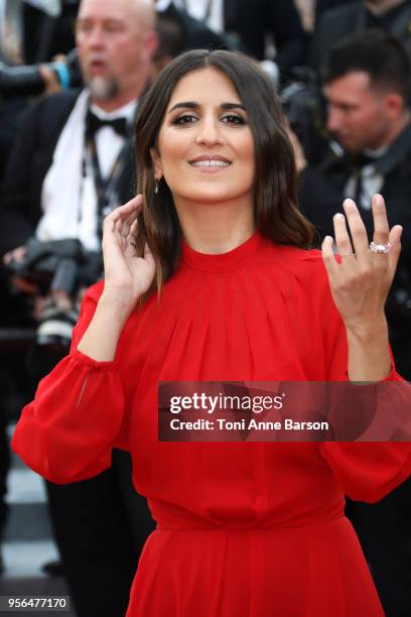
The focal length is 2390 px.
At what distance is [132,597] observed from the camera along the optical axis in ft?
15.8

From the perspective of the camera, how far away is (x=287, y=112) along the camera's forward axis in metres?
9.07

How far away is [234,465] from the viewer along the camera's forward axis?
461 centimetres

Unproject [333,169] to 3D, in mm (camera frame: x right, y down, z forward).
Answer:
(486, -524, 9039)

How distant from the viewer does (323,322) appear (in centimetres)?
473

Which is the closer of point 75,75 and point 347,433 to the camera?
point 347,433

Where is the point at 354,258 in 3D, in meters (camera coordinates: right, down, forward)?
(0.27, -0.09, 4.30)

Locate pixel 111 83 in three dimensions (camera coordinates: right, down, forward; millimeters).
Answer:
(-348, -832, 8828)

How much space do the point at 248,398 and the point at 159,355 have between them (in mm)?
324

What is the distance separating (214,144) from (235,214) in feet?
0.67

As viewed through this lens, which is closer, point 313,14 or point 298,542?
point 298,542

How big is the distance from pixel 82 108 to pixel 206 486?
14.5 feet

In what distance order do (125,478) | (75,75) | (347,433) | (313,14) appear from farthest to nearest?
(313,14) > (75,75) > (125,478) > (347,433)

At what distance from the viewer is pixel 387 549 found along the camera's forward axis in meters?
8.67

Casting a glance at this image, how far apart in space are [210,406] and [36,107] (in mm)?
4559

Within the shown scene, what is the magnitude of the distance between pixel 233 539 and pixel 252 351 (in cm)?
37

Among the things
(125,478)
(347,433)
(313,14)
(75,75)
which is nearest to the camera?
(347,433)

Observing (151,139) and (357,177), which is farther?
(357,177)

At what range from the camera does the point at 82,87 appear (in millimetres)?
9906

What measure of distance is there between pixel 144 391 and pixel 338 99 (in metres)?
4.81

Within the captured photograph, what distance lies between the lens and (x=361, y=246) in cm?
427

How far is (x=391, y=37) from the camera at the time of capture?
9750mm

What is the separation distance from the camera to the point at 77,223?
27.3ft
